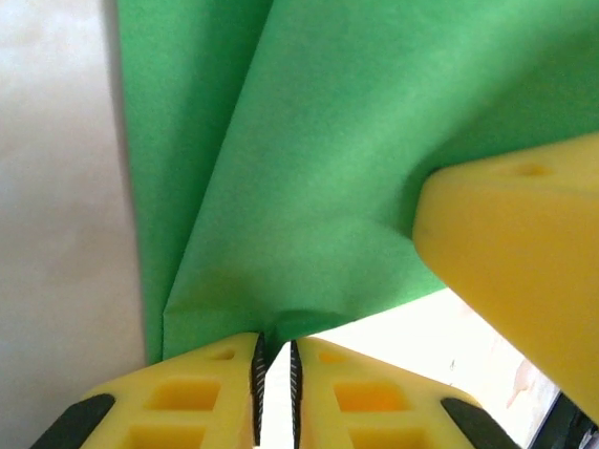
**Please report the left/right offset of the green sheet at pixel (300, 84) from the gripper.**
Right 3 mm

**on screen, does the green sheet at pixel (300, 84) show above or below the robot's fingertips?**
Above

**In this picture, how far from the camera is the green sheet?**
About 62 mm

